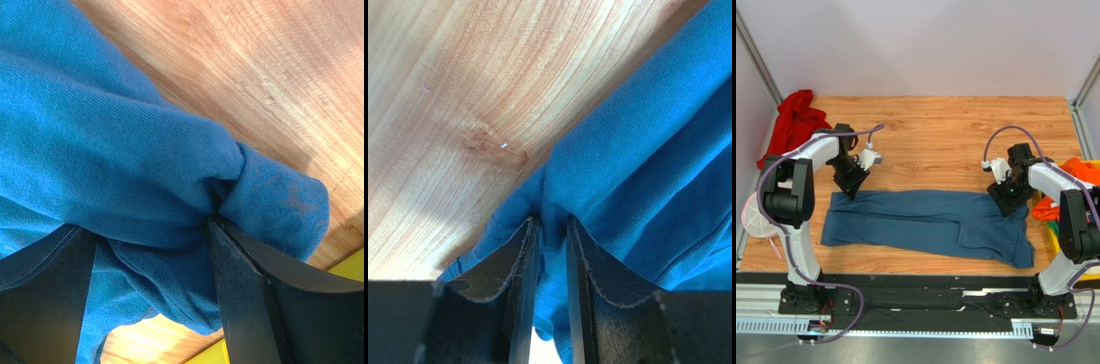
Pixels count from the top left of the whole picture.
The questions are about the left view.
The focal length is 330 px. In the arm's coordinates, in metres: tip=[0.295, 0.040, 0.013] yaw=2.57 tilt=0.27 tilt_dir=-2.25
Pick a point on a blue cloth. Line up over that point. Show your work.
Blue cloth: at (63, 152)
Where the gripper would land: (152, 218)
Gap right in the picture ≈ -0.031 m
Gap up in the picture ≈ 0.042 m
Picture right, in the arm's axes = (cos(yaw), sin(yaw)) = (cos(2.57), sin(2.57)) = (-0.841, 0.541)
Picture up, in the arm's axes = (-sin(yaw), cos(yaw)) = (-0.541, -0.841)
Move = gap right * picture right + gap up * picture up = -0.031 * (-0.841, 0.541) + 0.042 * (-0.541, -0.841) = (0.003, -0.052) m
Target = tip + move = (0.295, 0.040) + (0.003, -0.052) = (0.298, -0.012) m
Length of the move = sqrt(0.003^2 + (-0.052)^2) = 0.052 m
Lined up to begin with (within 0.02 m)? 0.052 >= 0.02, so no
